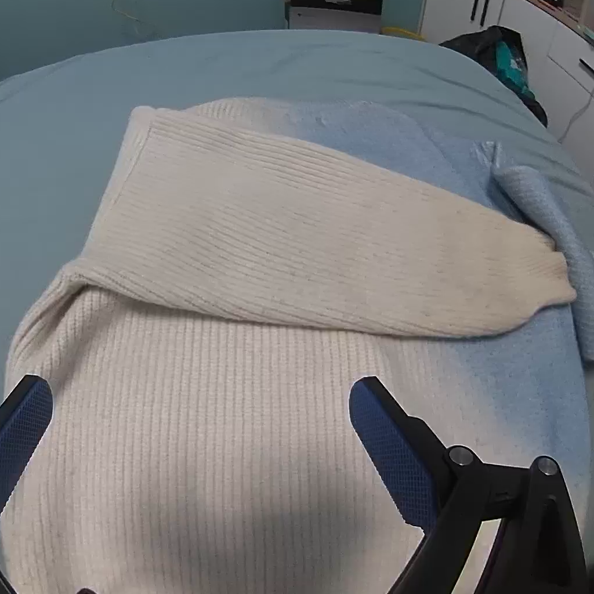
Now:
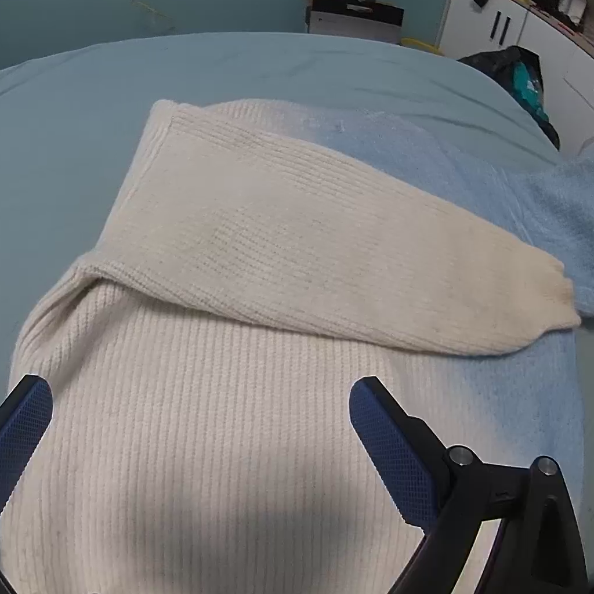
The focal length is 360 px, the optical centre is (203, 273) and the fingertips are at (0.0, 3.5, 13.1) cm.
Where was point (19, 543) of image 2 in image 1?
[21, 547]
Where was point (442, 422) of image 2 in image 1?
[439, 408]
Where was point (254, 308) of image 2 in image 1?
[239, 304]
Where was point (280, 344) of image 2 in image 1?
[267, 339]
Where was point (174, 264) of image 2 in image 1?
[157, 266]
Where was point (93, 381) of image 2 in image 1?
[85, 385]
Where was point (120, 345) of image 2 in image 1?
[109, 348]
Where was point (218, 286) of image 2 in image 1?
[202, 285]
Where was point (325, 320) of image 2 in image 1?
[311, 312]
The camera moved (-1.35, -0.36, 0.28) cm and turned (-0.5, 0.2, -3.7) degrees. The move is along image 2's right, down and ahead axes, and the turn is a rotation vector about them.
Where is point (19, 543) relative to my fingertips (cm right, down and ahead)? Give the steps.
In image 1: (21, 547)
Lens distortion: too large to triangulate
Depth ~ 17.1 cm
Right of the camera ~ -12.7 cm
Down from the camera ~ 18.7 cm
From the fingertips = (right, down, depth) - fingertips = (-12.7, 18.7, 17.1) - (0.0, 3.5, 13.1) = (-12.7, 15.2, 4.0) cm
Between the fingers? no
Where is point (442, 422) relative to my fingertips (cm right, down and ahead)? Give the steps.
In image 1: (439, 408)
Lens distortion: too large to triangulate
Depth ~ 21.7 cm
Right of the camera ~ 18.6 cm
Down from the camera ~ 11.6 cm
From the fingertips = (right, down, depth) - fingertips = (18.6, 11.6, 21.7) - (0.0, 3.5, 13.1) = (18.6, 8.1, 8.6) cm
Between the fingers? no
